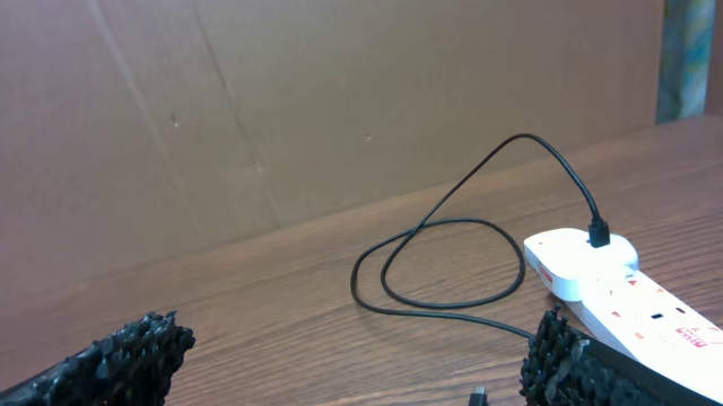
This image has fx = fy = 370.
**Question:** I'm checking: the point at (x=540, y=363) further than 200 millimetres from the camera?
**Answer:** no

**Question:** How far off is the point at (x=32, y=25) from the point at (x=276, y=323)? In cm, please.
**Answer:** That's roughly 55.5 centimetres.

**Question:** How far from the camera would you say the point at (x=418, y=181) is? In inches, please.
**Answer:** The depth is 25.3 inches.

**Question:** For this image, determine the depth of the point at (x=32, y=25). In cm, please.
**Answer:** About 52.5 centimetres.

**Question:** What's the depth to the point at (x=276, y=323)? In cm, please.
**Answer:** I'd say 41.7 centimetres.

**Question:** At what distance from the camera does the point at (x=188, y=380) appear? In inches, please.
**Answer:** The point at (x=188, y=380) sits about 14.7 inches away.

